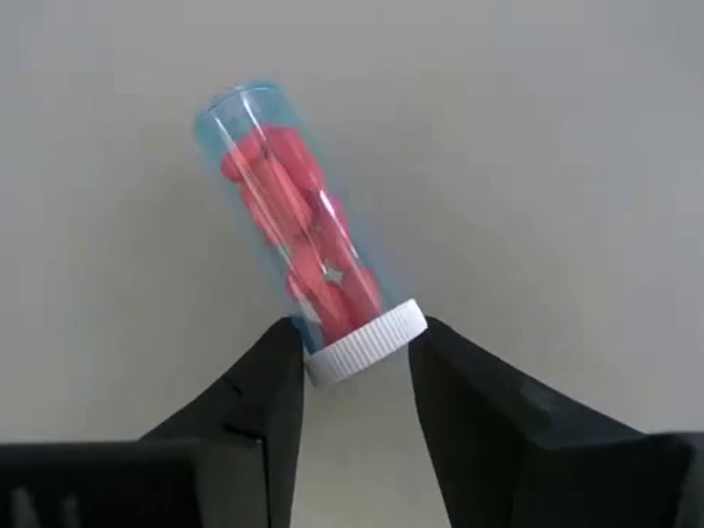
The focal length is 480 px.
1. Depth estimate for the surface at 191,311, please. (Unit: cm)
The depth is 13 centimetres.
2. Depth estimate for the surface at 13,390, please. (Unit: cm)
The depth is 13 centimetres.
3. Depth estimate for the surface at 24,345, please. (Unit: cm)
The depth is 13 centimetres.
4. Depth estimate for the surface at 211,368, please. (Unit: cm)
The depth is 13 centimetres.
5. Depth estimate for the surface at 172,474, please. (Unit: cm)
The depth is 3 centimetres.
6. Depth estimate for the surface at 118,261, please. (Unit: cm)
The depth is 13 centimetres.
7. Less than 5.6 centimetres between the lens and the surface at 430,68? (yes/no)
No
